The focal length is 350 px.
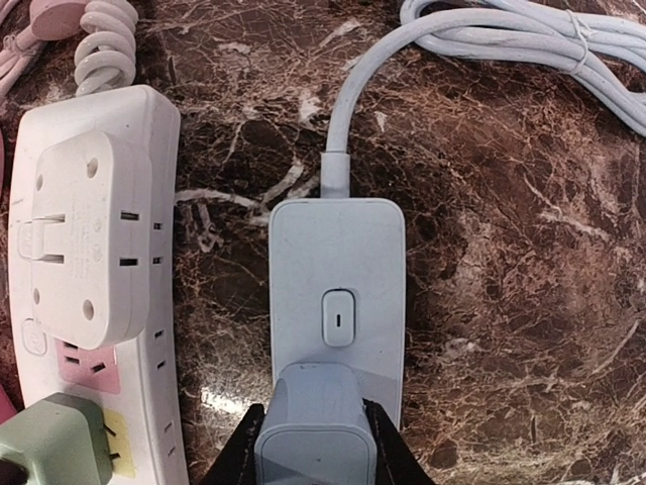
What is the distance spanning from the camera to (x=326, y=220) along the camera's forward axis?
4.28 inches

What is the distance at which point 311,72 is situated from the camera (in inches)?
5.41

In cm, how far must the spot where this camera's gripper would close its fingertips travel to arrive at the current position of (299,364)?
2.0

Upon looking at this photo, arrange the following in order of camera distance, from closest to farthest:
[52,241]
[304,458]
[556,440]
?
[304,458]
[52,241]
[556,440]

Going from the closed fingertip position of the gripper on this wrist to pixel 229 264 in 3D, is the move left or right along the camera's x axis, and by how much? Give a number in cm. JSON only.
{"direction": "left", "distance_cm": 3.5}

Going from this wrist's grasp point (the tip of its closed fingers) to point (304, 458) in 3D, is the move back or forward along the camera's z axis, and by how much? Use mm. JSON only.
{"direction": "back", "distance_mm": 26}

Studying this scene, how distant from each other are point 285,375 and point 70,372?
0.093m

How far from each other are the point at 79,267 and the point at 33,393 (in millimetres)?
93

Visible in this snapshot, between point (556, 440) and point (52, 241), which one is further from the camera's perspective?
point (556, 440)

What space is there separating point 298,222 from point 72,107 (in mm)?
107

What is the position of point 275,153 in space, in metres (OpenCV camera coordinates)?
(-0.016, -0.037, 0.138)

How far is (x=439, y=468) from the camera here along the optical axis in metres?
0.134

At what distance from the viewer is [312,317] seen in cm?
10.9

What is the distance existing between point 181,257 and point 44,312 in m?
0.062

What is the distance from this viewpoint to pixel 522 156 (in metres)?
0.133

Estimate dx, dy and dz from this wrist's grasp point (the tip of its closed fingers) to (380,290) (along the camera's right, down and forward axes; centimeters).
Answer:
(2.1, -3.7, 1.4)

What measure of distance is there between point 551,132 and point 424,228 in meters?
0.083

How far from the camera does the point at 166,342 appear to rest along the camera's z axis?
0.128 metres

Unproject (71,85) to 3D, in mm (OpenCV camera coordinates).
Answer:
(-133, -86, 144)

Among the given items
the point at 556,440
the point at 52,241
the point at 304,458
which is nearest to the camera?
the point at 304,458

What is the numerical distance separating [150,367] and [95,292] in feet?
0.156

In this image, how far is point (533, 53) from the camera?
110 mm

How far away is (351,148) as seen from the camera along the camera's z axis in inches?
5.37

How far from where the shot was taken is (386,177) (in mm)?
136

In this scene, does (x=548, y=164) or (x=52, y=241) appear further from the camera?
(x=548, y=164)

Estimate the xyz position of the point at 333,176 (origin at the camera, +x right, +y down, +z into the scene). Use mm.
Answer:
(7, -23, 116)
